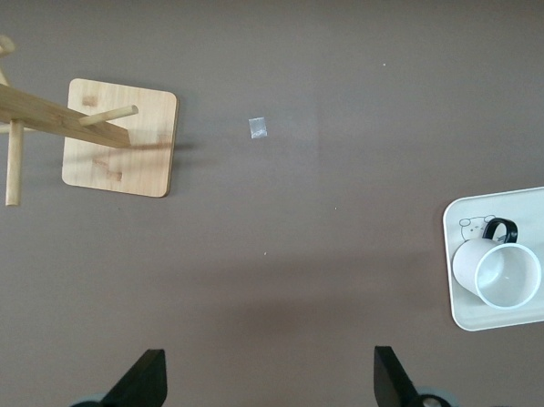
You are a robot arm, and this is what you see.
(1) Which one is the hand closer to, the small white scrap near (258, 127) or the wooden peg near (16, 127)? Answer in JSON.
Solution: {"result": "wooden peg"}
